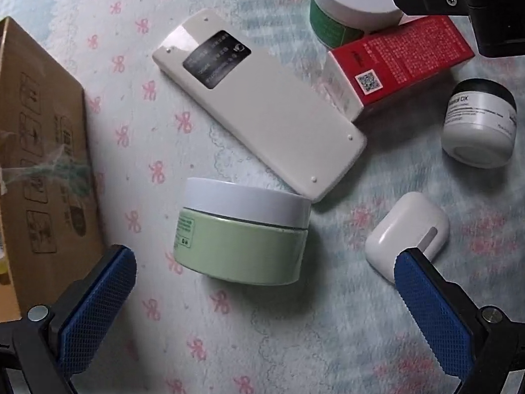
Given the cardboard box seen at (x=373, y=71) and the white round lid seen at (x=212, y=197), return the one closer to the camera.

Looks like the white round lid.

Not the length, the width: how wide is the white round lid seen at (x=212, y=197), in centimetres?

Probably around 1.5 cm.

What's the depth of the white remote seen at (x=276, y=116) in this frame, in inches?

Roughly 8.3 in.

